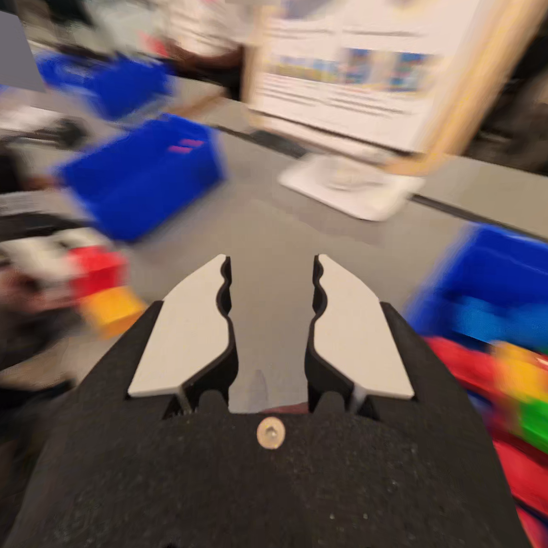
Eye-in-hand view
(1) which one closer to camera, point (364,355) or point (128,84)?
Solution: Point (364,355).
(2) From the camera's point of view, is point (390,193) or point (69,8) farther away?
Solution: Point (69,8).
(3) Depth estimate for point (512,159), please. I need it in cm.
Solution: 149.6 centimetres.
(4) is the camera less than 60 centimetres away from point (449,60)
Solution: Yes.
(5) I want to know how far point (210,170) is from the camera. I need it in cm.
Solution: 49.9 centimetres.
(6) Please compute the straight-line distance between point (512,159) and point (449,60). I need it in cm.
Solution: 193.9 centimetres.
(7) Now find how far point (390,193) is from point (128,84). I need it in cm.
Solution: 91.0 centimetres.
